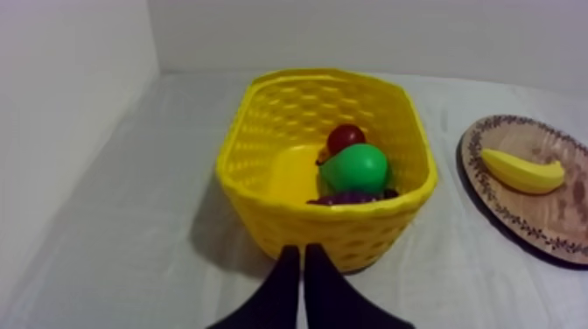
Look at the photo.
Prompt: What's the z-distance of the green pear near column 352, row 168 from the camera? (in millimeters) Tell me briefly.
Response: 339 mm from the camera.

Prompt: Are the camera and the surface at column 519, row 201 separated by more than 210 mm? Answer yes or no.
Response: yes

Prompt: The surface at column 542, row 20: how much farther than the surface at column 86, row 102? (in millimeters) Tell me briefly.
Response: Around 83 mm, I think.

